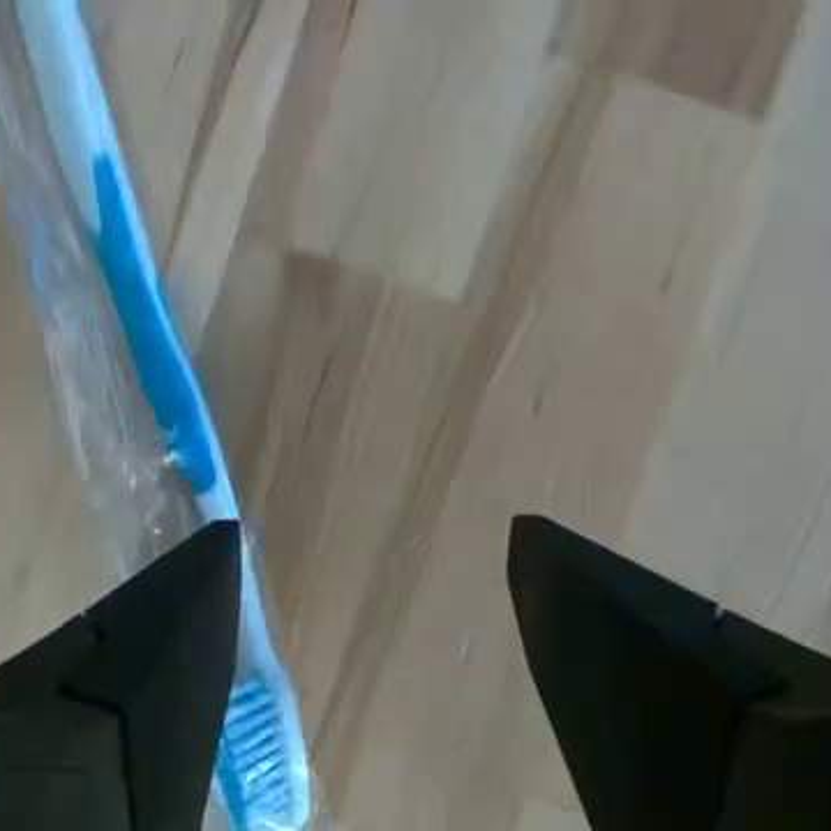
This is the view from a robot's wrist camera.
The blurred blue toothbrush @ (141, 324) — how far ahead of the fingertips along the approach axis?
About 0.04 m, forward only.

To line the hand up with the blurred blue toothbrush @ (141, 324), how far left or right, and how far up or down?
About 0.04 m left and 0.02 m up.

